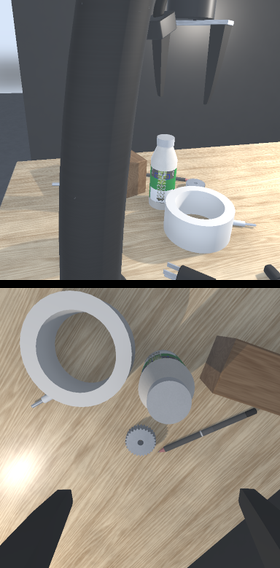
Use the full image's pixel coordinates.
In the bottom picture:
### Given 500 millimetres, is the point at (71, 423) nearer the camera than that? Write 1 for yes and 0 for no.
1

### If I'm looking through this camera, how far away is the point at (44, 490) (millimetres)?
Roughly 357 millimetres from the viewpoint.

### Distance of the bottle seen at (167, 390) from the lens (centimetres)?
Roughly 16.0 centimetres.

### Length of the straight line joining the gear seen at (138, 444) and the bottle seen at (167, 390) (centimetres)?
Around 15.6 centimetres.

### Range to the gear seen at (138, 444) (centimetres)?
It's roughly 30.8 centimetres from the lens.

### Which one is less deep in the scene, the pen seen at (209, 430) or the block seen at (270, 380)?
the block

